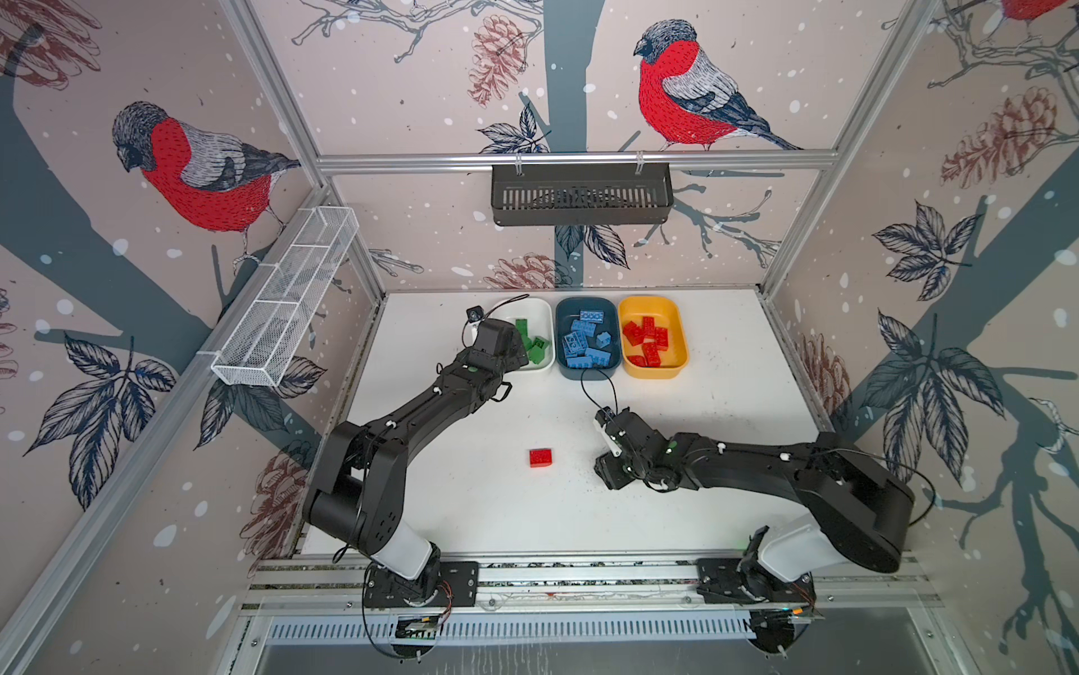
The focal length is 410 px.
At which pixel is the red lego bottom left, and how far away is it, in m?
(539, 458), 0.893 m
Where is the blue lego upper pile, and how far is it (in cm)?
(598, 317), 115.1 cm
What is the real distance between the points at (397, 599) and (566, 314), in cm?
73.0
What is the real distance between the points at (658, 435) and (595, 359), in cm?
36.6
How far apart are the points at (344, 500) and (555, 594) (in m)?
0.469
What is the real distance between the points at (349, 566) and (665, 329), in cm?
89.8
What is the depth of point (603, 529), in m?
0.823
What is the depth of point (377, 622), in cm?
71.5
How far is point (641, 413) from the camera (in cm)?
98.4
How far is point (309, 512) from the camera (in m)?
0.458
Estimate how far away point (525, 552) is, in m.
0.799
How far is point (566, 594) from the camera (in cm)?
74.1
